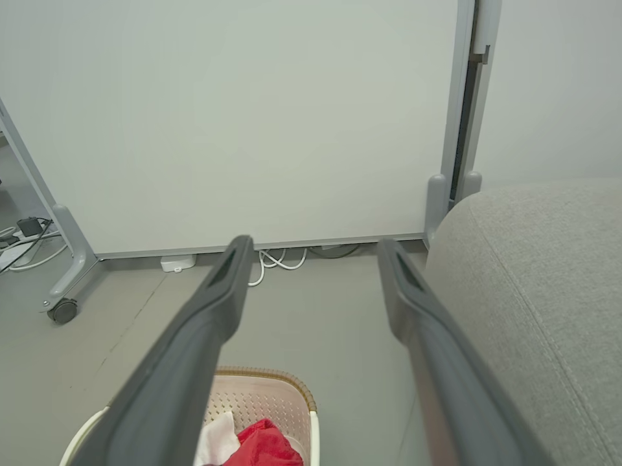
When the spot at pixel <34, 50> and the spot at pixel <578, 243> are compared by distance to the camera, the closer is the spot at pixel <578, 243>.
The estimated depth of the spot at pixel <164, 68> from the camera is 24.8 in.
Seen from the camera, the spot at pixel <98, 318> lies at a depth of 31.7 in.
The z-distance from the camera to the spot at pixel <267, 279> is 33.8 in.
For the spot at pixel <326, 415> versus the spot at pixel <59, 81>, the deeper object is the spot at pixel <59, 81>.
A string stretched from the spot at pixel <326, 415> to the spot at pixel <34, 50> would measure 35.7 in.
